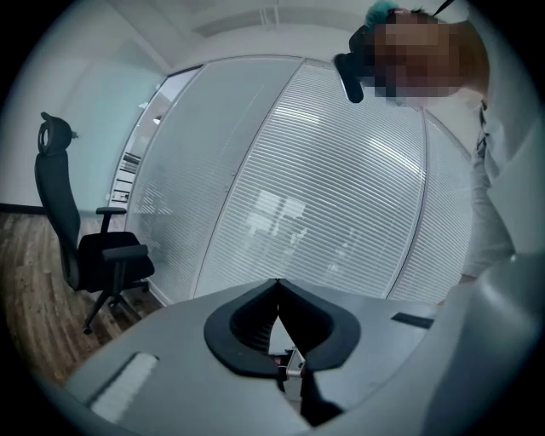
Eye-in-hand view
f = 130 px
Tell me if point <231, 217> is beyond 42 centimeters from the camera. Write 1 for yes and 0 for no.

1

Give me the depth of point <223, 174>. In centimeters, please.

71.1 centimeters.

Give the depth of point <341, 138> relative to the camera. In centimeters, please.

61.5 centimeters.

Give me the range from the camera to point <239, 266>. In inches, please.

27.2 inches.

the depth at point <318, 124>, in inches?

25.1 inches.

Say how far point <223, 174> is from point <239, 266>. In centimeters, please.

55.1 centimeters.

